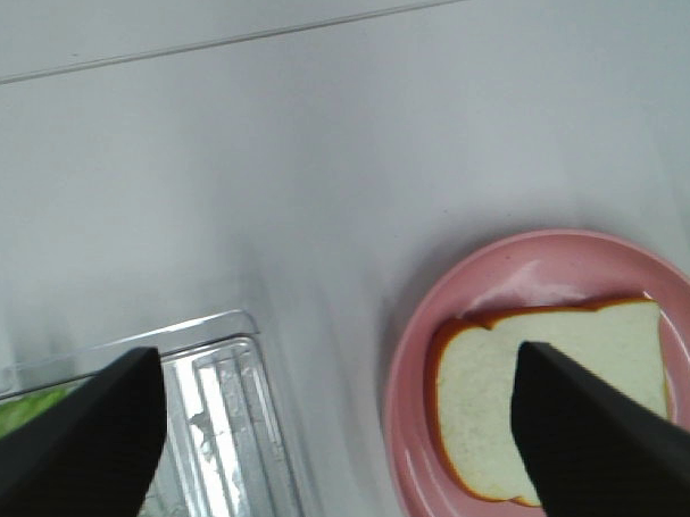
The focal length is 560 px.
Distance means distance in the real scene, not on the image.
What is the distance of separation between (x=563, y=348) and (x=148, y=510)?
235 millimetres

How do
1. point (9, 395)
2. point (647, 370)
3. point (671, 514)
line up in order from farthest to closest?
1. point (647, 370)
2. point (9, 395)
3. point (671, 514)

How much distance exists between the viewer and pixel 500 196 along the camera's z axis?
33.6cm

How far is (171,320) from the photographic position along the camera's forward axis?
1.009 feet

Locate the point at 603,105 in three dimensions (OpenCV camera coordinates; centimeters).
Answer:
(16.0, -9.5, 34.9)

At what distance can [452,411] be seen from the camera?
300mm

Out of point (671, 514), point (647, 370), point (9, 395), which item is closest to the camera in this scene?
point (671, 514)

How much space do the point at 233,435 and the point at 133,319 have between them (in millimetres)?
83

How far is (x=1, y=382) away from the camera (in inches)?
11.59

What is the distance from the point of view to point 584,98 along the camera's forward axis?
0.35 m

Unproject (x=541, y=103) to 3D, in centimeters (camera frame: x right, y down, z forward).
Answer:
(12.0, -9.5, 34.4)

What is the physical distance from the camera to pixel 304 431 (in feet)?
1.03

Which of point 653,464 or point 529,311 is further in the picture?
point 529,311

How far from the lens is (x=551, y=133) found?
34.3 centimetres

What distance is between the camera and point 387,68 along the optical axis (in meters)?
0.33

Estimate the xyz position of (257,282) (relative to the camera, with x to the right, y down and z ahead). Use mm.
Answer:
(-49, 13, 315)

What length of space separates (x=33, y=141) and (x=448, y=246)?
0.782 ft

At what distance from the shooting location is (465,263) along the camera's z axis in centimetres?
29.9

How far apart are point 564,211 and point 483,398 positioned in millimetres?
124

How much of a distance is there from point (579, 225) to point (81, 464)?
0.32 meters

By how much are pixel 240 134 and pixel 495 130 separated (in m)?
0.15

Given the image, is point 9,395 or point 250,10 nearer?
point 9,395

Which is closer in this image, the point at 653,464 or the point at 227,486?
the point at 653,464
